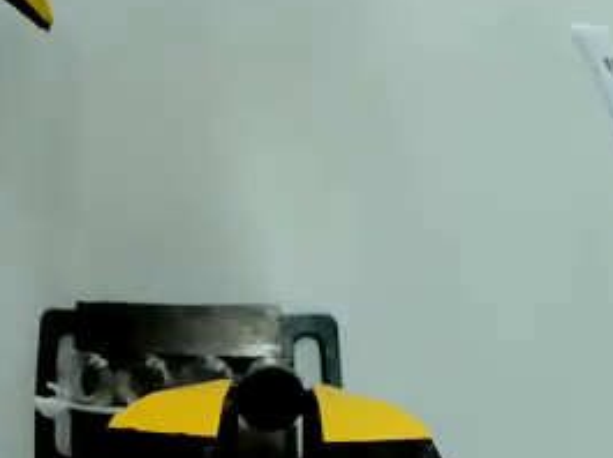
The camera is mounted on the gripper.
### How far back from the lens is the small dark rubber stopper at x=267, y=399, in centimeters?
12.4 centimeters

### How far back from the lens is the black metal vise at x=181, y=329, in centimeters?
17.6 centimeters

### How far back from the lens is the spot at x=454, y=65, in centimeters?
30.1 centimeters

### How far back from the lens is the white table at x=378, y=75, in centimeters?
28.7 centimeters

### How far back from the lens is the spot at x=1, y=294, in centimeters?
20.8 centimeters

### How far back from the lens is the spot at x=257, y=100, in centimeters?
26.8 centimeters

